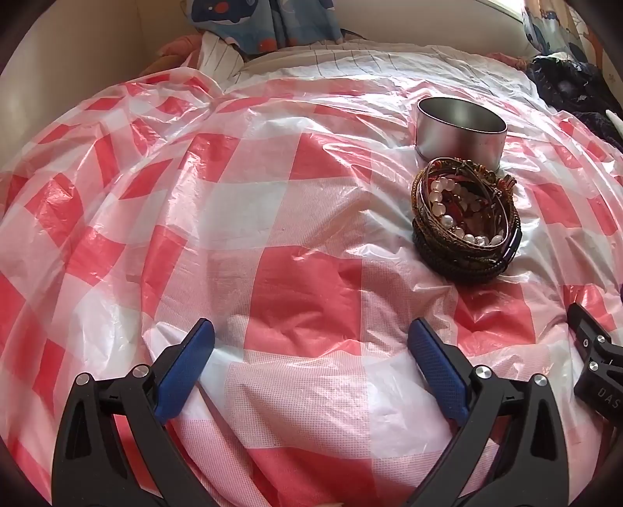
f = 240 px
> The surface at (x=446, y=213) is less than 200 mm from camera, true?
yes
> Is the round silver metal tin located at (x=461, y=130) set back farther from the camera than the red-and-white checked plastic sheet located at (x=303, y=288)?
yes
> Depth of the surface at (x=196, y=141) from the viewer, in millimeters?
181 mm
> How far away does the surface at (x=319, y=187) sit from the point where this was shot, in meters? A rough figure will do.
0.15 m
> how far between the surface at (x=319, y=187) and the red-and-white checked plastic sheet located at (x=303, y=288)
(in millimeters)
69 mm
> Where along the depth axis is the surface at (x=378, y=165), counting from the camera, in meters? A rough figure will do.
0.16 m
